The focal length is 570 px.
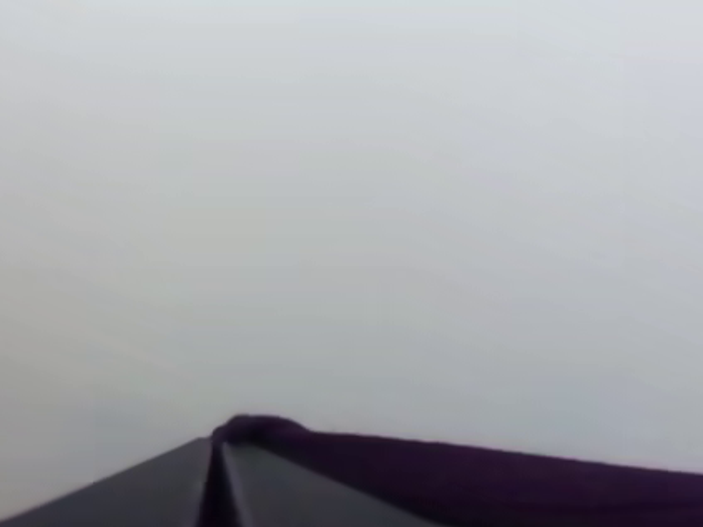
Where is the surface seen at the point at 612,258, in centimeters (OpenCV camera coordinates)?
(24.0, -0.8, 48.6)

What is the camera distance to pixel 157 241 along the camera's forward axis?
0.487 m

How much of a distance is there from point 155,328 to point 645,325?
458 millimetres

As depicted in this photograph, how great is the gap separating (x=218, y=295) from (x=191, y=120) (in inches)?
6.16

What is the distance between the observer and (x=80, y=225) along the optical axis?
0.487m

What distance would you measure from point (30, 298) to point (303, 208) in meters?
0.279

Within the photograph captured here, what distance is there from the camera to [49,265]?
0.489m

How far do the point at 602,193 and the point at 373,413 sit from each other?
0.285 metres

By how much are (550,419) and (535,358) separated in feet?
0.201

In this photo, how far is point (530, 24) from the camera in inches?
18.60

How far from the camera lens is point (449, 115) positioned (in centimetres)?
47.9

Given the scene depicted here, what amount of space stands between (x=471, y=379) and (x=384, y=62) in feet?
0.927

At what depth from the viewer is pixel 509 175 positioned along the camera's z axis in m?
0.482

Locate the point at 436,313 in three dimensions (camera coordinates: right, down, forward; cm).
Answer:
(7.4, 4.2, 49.1)

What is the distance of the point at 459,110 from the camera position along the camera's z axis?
47.9 centimetres

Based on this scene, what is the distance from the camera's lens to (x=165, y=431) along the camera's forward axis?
498 millimetres

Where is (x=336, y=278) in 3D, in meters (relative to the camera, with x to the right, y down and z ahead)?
(-0.013, 0.013, 0.489)

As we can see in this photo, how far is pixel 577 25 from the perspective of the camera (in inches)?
18.59
